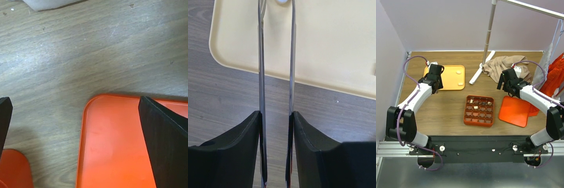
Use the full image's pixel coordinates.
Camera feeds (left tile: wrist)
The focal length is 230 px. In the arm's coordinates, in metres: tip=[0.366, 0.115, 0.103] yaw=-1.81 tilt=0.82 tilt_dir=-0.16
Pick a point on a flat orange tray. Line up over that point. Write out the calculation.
Flat orange tray: at (128, 153)
Going straight down, the gripper lands at: (85, 87)
Gap right in the picture ≈ 0.044 m
Gap up in the picture ≈ -0.071 m
Picture right, in the arm's axes = (cos(yaw), sin(yaw)) = (cos(-1.81), sin(-1.81)) = (-0.237, -0.972)
Picture up, in the arm's axes = (-sin(yaw), cos(yaw)) = (0.972, -0.237)
Move = gap right · picture right + gap up · picture up = 0.044 · (-0.237, -0.972) + (-0.071) · (0.972, -0.237) = (-0.079, -0.026) m
New position = tip + move = (0.366, 0.115) + (-0.079, -0.026) = (0.287, 0.089) m
Length of the move = √((-0.079)² + (-0.026)²) = 0.083 m
Lined up before moving (within 0.02 m)? 0.083 ≥ 0.02, so no
